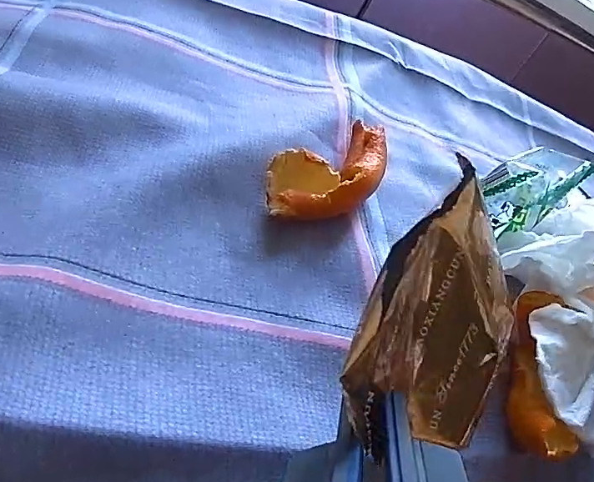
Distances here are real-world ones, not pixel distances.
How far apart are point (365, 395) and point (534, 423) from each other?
3.14 inches

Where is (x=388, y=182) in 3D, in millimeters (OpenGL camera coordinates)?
(40, 26, -225)

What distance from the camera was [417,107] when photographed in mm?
281

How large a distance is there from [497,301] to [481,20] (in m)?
0.67

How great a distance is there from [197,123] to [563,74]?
84.0 centimetres

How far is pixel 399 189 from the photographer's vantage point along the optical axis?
225mm

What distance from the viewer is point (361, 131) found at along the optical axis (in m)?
0.22

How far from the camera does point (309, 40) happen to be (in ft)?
0.91

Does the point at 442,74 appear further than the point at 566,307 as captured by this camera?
Yes

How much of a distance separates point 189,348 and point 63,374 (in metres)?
0.04

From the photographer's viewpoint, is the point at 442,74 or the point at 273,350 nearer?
the point at 273,350

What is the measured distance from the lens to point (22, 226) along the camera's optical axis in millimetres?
135

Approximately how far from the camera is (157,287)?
5.61 inches

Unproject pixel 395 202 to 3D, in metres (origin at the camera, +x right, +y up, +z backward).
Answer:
(0.042, 0.017, -0.218)

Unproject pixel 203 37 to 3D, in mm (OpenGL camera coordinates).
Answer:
(-48, 101, -239)

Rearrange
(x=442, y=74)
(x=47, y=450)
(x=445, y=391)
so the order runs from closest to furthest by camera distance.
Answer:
(x=47, y=450), (x=445, y=391), (x=442, y=74)

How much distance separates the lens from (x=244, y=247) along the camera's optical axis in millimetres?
166

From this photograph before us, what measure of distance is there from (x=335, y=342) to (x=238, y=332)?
0.102ft

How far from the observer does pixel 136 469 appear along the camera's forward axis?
0.346ft

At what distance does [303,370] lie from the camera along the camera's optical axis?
144mm

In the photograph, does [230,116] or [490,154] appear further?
[490,154]

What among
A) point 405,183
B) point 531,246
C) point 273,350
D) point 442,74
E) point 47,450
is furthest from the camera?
point 442,74

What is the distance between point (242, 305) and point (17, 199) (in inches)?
3.04
